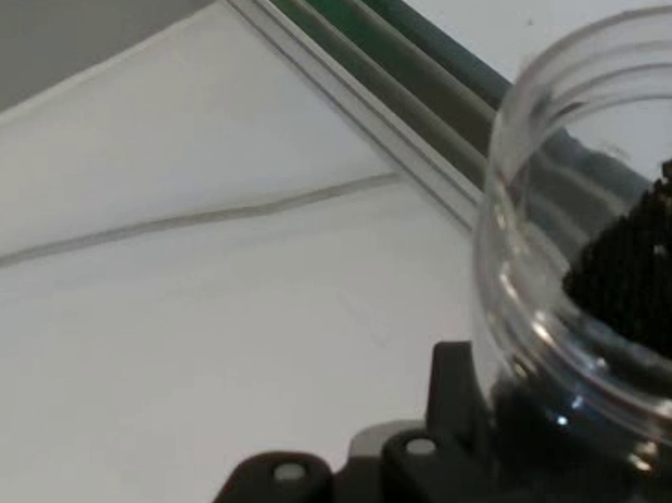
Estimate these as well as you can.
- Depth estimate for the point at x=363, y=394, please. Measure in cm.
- 65.2cm
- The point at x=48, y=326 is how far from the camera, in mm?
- 729mm
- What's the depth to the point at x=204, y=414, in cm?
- 66.6cm
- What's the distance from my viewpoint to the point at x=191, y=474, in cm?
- 64.3cm
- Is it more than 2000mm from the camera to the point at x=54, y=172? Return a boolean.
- false
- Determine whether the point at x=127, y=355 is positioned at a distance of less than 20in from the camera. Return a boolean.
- false
